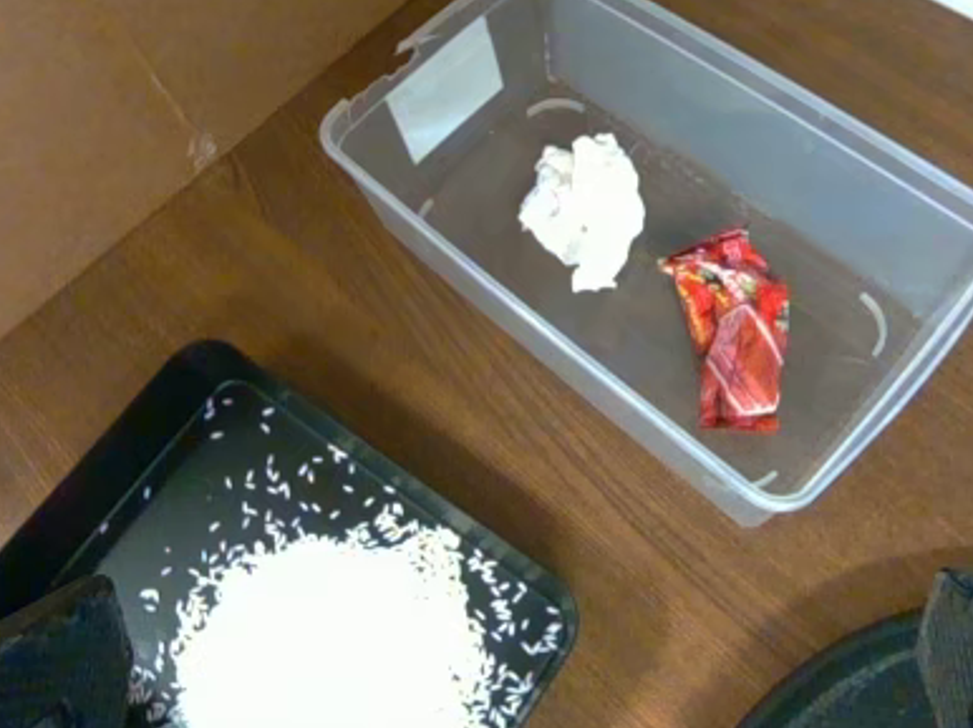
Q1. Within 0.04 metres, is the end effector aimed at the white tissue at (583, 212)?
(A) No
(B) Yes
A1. A

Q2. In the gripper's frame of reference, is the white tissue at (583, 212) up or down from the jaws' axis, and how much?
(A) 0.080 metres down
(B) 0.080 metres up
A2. A

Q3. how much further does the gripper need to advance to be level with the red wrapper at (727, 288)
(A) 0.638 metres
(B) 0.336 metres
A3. B

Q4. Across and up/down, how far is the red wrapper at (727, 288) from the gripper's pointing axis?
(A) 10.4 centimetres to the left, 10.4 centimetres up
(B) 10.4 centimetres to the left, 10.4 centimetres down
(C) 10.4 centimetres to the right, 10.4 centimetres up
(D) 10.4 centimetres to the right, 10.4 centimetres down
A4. D

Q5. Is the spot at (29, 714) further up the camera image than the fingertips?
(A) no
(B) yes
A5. A

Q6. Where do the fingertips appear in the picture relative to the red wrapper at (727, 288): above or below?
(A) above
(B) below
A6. B

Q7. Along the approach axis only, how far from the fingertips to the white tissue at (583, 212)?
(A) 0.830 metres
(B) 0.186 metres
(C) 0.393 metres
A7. C

